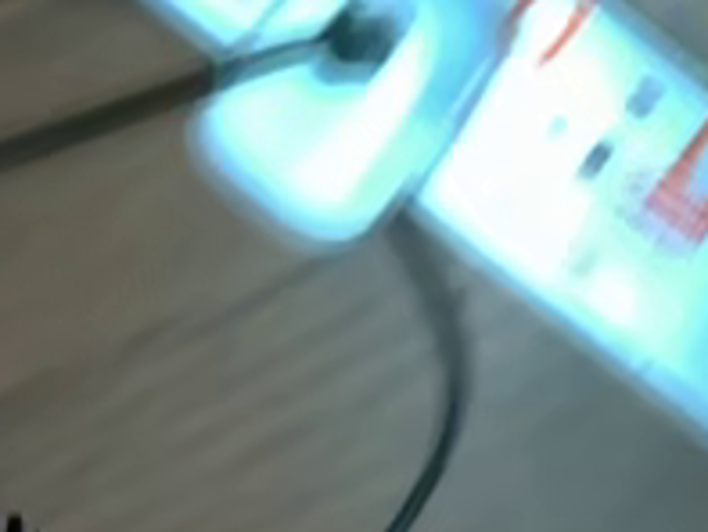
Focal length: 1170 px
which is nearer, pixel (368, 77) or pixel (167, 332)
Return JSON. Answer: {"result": "pixel (368, 77)"}
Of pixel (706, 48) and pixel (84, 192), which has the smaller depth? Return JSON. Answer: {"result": "pixel (706, 48)"}
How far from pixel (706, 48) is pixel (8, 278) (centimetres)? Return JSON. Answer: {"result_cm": 20.6}
